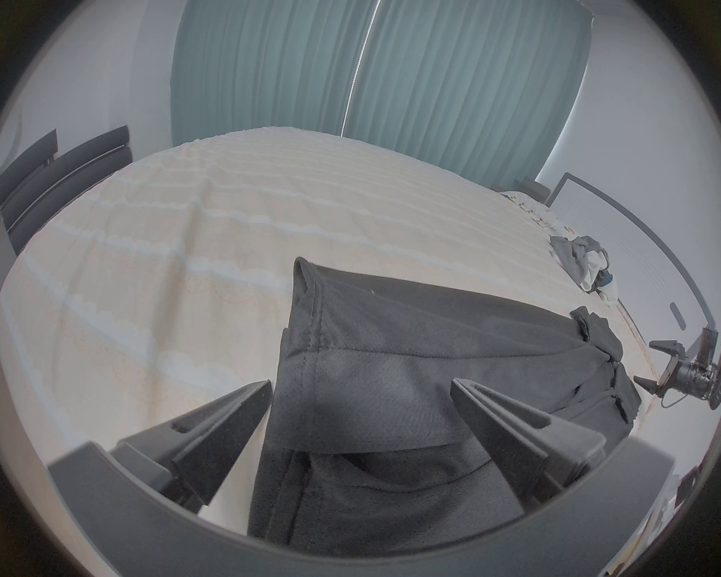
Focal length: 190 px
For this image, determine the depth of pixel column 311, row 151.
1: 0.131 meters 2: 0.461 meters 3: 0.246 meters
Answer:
2
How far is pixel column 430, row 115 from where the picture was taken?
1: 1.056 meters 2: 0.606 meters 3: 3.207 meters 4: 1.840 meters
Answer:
1
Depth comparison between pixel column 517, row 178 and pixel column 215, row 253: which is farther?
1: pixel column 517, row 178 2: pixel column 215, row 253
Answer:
1
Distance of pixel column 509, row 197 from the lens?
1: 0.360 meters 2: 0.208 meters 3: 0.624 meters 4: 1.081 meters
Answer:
4
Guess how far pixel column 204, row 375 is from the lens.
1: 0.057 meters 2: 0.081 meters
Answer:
2
